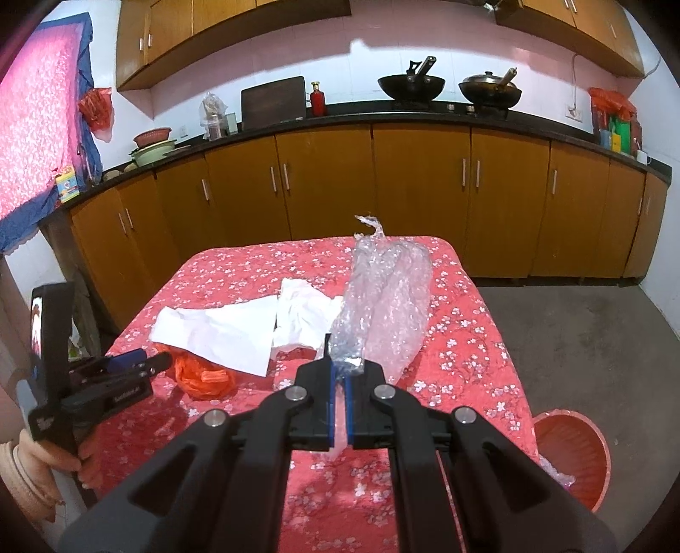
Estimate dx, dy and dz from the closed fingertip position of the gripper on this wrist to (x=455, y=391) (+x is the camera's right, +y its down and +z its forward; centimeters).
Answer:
(10.8, 7.0, 8.0)

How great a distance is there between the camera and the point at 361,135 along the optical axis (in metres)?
0.861

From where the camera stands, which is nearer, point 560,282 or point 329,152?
point 329,152

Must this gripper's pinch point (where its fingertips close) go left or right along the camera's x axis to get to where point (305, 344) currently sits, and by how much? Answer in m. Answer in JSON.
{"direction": "left", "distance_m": 0.036}

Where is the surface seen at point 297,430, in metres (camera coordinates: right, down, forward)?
(-0.012, 0.045, 0.067)

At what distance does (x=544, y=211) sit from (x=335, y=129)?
94.0 cm

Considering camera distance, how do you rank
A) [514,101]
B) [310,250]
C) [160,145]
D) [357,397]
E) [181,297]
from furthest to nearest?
[160,145], [514,101], [310,250], [181,297], [357,397]

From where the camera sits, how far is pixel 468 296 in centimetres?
32.3

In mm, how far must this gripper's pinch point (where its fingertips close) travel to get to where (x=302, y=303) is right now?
192

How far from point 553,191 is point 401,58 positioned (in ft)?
3.456

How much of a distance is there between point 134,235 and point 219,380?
4.052ft

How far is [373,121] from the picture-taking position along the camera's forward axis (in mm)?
824

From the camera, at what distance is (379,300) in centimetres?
13.0

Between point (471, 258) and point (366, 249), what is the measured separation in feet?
3.508

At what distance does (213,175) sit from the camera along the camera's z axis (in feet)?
3.403

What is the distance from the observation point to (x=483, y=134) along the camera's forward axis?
2.484ft

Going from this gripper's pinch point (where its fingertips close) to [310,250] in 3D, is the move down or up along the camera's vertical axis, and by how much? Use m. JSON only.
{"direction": "up", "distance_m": 0.086}

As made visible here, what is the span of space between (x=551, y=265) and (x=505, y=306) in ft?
1.165

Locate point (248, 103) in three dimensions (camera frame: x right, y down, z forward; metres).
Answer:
(-0.547, -1.066, 1.268)

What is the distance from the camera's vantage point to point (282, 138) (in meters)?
0.910

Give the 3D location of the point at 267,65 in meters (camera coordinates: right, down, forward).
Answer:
(-0.435, -1.300, 1.167)

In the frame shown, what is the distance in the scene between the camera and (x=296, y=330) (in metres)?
0.281

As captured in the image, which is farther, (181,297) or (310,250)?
(310,250)

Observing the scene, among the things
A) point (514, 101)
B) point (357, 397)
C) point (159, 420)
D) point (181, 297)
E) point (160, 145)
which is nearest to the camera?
point (357, 397)

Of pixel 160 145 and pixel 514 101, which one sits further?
pixel 160 145

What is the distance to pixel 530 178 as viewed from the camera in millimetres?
791

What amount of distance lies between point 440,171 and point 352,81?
32.40 inches
